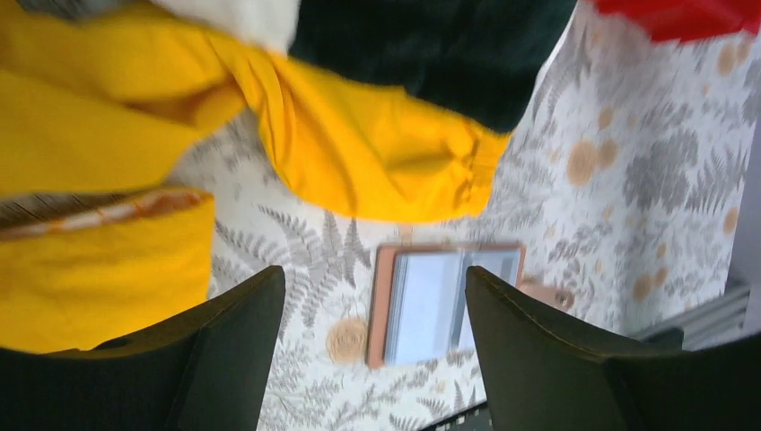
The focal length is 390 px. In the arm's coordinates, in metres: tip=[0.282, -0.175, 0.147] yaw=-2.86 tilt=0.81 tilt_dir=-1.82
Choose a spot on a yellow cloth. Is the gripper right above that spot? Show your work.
Yellow cloth: pixel (122, 84)
Where the gripper would land: (287, 213)
Offset right in the picture ≈ -0.083 m
Offset up in the picture ≈ 0.072 m
Picture right, in the arm's axes = (cos(yaw), sin(yaw)) = (cos(-2.86), sin(-2.86)) = (-0.961, -0.278)
Picture up, in the arm's axes = (-sin(yaw), cos(yaw)) = (0.278, -0.961)
Move = offset right * picture right + offset up * picture up = -0.083 * (-0.961, -0.278) + 0.072 * (0.278, -0.961) = (0.100, -0.046) m
Goal = tip + move = (0.282, -0.175) + (0.100, -0.046) = (0.382, -0.221) m
Distance to move = sqrt(0.100^2 + (-0.046)^2) = 0.110 m
Lined up (within 0.02 m)? 0.110 >= 0.02, so no
